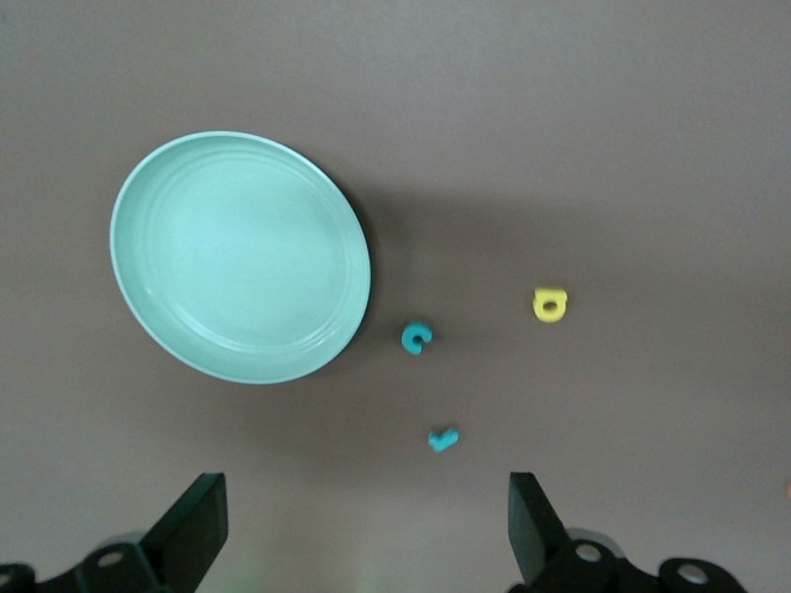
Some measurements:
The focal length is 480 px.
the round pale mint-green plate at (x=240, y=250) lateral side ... left
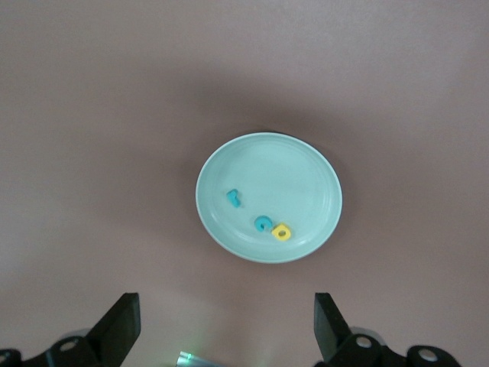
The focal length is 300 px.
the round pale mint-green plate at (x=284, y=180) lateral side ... right
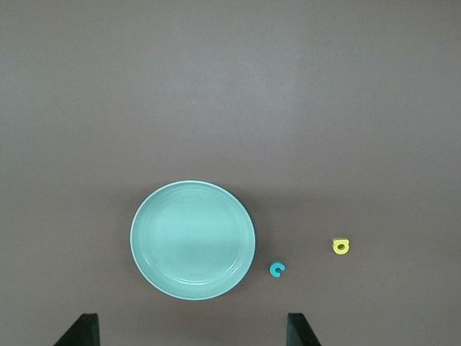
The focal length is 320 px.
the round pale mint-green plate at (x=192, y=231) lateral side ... left
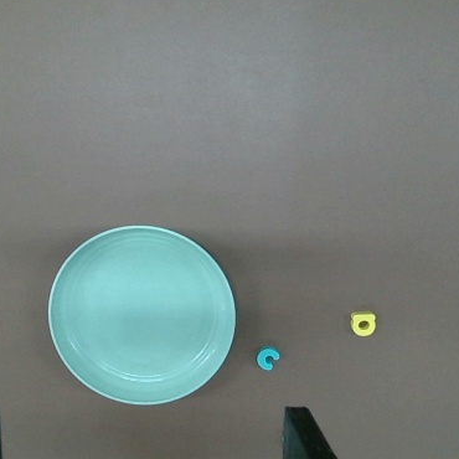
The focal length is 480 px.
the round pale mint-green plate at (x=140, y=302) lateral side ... left
